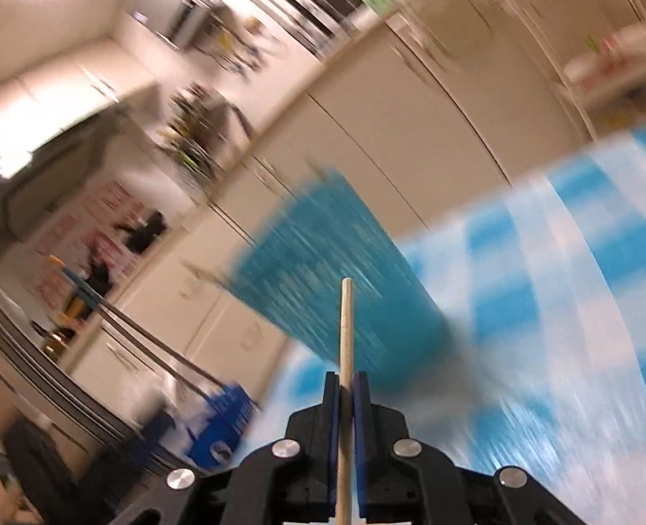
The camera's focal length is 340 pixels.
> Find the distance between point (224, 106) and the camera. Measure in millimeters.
Estimated at 1770 mm.
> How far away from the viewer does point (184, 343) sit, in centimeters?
Estimated at 122.0 cm.
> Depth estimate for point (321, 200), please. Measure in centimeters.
Its depth is about 21.0 cm.
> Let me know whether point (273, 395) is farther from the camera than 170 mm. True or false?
True.
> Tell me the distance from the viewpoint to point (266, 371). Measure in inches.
Its depth is about 55.7 in.
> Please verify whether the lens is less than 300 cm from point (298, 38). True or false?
True.
